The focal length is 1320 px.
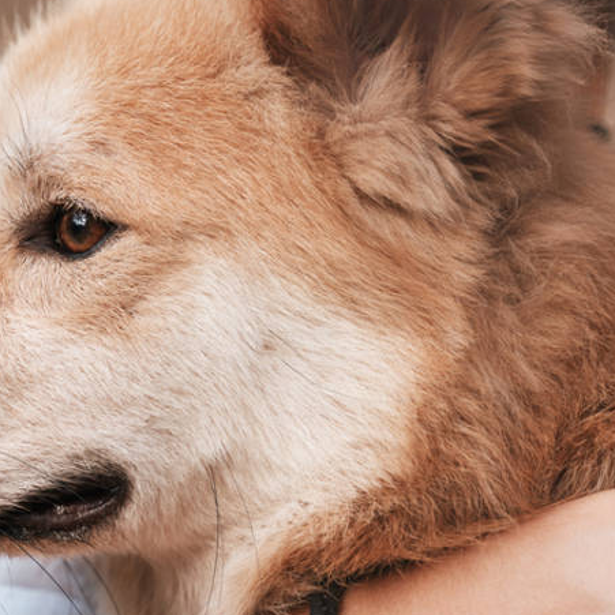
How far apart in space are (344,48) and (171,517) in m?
0.62

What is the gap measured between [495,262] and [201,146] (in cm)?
38

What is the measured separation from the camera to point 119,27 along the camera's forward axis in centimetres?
172

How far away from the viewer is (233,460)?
163 cm

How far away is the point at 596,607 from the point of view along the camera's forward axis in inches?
56.3

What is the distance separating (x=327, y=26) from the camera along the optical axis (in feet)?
5.27

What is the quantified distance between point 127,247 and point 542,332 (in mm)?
501

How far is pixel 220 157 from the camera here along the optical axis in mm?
1602

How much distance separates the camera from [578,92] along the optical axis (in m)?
1.67

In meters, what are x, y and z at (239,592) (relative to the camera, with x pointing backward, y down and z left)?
(-1.58, 0.34, 0.08)

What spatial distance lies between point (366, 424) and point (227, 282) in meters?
0.24

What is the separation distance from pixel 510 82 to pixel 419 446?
1.43ft

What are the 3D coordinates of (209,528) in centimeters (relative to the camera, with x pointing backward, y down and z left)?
(-166, 28, 12)

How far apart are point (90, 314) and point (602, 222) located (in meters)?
0.64

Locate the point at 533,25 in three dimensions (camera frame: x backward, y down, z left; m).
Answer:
(-1.54, -0.33, -0.26)

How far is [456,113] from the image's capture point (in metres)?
1.58

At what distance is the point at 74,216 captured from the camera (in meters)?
1.62

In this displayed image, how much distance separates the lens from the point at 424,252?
5.20 feet
